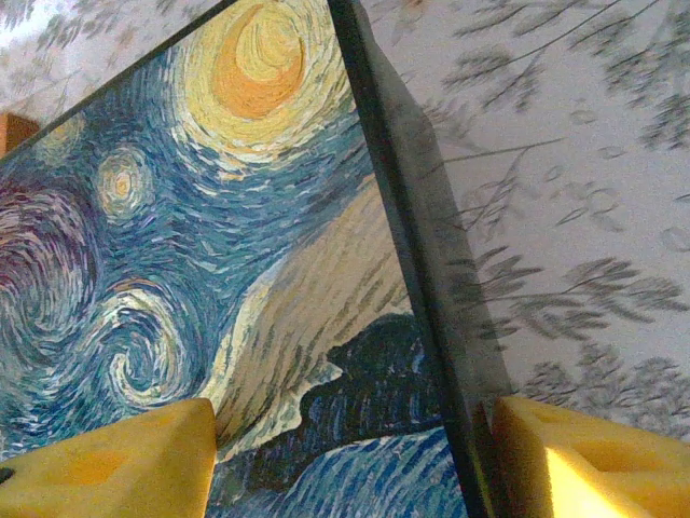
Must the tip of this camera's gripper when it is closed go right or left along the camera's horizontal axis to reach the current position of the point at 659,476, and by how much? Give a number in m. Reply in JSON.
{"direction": "right", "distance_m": 0.044}

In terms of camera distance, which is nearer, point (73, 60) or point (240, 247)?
point (240, 247)

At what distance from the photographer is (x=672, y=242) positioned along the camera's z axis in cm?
12.9

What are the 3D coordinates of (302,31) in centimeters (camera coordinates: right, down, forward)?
(-1.0, -4.9, 9.0)

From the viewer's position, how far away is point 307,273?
0.085 metres

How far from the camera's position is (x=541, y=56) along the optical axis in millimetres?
149

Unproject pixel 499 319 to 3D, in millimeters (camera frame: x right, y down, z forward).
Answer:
(54, 22, 149)

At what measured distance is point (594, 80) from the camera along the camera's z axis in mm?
141

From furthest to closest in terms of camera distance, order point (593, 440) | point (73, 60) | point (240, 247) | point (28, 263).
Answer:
point (73, 60) → point (28, 263) → point (240, 247) → point (593, 440)

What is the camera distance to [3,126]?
276mm

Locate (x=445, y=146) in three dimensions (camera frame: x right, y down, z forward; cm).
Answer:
(3.7, -4.3, 16.1)

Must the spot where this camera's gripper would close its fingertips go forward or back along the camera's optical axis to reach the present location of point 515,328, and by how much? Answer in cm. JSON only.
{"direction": "forward", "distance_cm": 5.3}

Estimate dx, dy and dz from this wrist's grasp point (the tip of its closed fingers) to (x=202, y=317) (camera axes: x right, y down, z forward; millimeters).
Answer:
(-35, -22, 3)

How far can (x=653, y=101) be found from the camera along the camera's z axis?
0.437ft

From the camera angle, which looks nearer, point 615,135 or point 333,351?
point 333,351

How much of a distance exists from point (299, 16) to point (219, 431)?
9.2cm

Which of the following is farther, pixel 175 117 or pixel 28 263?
pixel 28 263

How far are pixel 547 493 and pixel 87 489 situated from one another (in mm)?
71

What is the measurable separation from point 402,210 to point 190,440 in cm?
5.9

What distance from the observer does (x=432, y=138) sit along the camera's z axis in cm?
16.4

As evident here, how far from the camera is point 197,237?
0.098 meters

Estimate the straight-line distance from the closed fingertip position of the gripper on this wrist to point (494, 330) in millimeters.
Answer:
76

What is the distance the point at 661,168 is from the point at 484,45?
0.075 m

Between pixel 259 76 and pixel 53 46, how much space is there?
0.278 meters

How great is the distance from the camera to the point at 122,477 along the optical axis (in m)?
0.063

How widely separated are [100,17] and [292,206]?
264 mm

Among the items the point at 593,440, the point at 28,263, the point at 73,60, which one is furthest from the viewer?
the point at 73,60
